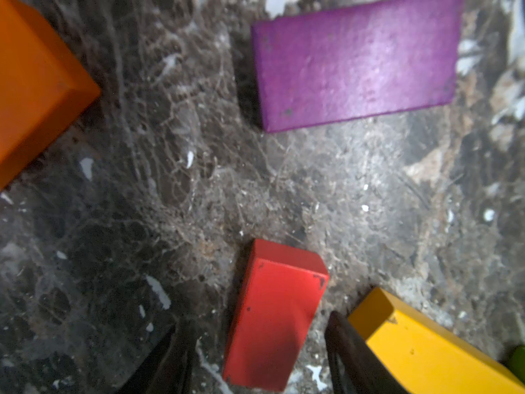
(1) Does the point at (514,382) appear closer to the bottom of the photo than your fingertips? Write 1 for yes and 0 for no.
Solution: 1
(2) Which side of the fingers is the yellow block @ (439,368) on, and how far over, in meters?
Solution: 0.079 meters right
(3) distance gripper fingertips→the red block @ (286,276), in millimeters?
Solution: 27 millimeters
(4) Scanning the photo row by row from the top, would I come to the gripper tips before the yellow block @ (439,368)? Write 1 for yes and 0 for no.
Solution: 1
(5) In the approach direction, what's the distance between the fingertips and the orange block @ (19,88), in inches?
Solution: 0.4 inches
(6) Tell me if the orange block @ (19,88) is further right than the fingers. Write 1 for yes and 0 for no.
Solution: 0
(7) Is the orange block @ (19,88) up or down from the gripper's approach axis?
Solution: up
